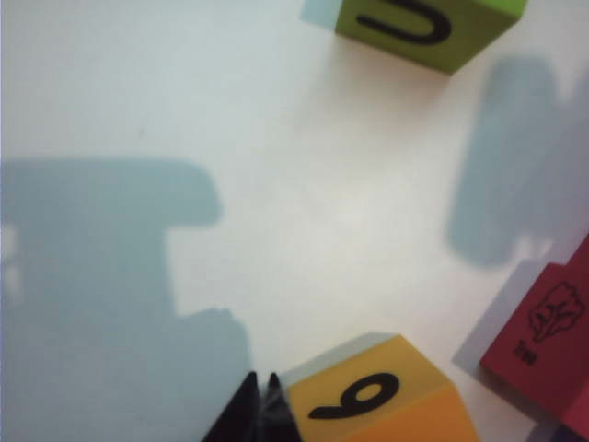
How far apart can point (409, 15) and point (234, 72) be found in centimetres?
6.7

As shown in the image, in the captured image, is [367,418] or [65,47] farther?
[65,47]

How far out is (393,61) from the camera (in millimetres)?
166

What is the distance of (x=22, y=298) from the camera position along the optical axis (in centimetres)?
15.7

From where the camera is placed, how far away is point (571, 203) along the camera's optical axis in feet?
0.56

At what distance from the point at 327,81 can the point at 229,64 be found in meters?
0.04

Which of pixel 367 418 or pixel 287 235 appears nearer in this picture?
pixel 367 418

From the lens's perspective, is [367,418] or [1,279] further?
[1,279]

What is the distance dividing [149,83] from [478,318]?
0.16 meters

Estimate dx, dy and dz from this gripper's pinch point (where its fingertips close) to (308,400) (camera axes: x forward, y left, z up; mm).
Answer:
(50, -11, -24)

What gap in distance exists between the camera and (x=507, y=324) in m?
0.17

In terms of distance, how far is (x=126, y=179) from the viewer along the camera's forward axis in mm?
159

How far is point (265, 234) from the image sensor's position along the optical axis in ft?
0.53

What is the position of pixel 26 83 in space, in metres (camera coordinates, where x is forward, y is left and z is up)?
(0.157, 0.104, 0.052)

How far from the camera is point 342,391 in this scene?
0.14m

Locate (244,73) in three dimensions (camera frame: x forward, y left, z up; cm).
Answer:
(16.2, 2.3, 5.8)

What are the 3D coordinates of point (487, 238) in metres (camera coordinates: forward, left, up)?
(0.169, -0.074, -0.007)

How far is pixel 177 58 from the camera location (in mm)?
161

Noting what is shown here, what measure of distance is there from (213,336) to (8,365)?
0.08m

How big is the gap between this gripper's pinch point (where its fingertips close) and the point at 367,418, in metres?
0.04

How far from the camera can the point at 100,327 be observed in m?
0.16

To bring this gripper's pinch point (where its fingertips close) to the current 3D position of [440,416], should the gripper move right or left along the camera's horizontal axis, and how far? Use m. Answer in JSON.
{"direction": "right", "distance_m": 0.047}

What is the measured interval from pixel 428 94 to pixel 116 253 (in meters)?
0.14

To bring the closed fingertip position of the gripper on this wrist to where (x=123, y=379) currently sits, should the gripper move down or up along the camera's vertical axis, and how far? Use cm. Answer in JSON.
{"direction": "down", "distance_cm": 2.2}

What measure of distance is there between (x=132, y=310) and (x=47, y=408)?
0.05 metres
